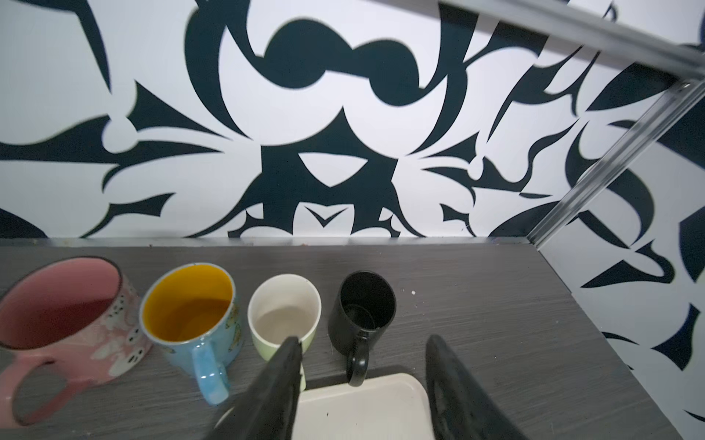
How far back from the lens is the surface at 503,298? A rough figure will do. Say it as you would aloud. Fifty-one centimetres.
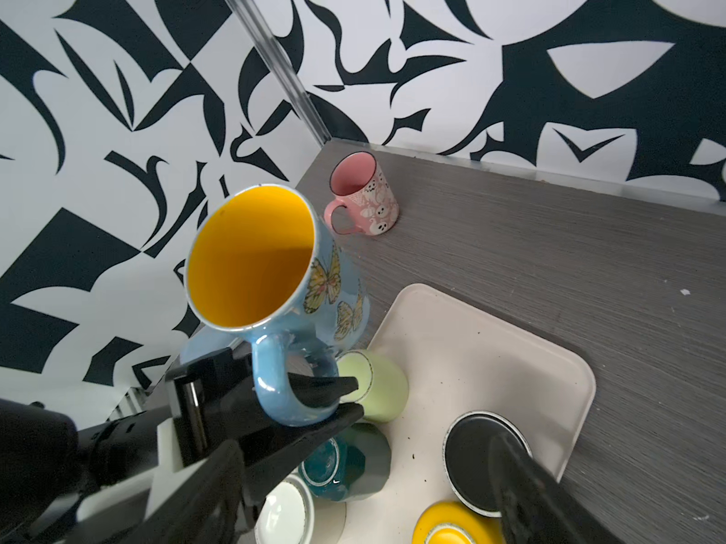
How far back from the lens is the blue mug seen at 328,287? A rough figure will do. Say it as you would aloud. Seventeen centimetres.
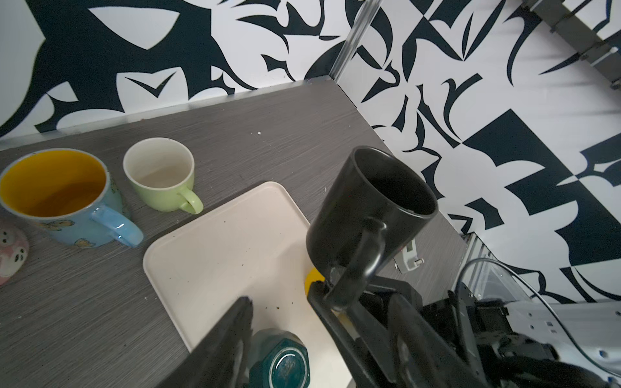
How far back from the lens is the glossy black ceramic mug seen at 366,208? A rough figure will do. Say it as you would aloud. Fifteen centimetres.
